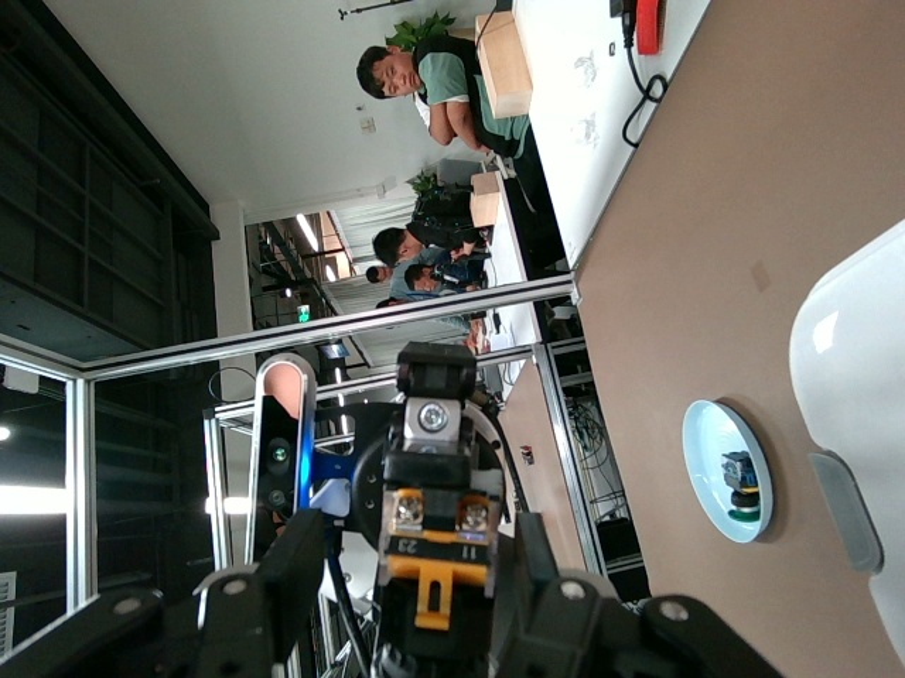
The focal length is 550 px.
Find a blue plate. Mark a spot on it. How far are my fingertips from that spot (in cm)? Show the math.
Where the fingertips would meet: at (419, 540), depth ≈ 16.4 cm
Blue plate: at (714, 431), depth ≈ 73.6 cm
Ahead = object depth - fingertip depth = 73.6 - 16.4 = 57.2 cm
Right of the fingertips ≈ 36.1 cm
Down from the fingertips ≈ 6.2 cm
Total distance = sqrt(ahead^2 + right^2 + down^2) = sqrt(57.2^2 + 36.1^2 + 6.2^2) = 67.9 cm
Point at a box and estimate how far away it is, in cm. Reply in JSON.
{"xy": [485, 198], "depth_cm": 225.1}
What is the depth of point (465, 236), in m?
2.543
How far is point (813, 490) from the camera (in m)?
0.568
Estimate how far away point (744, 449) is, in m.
0.674
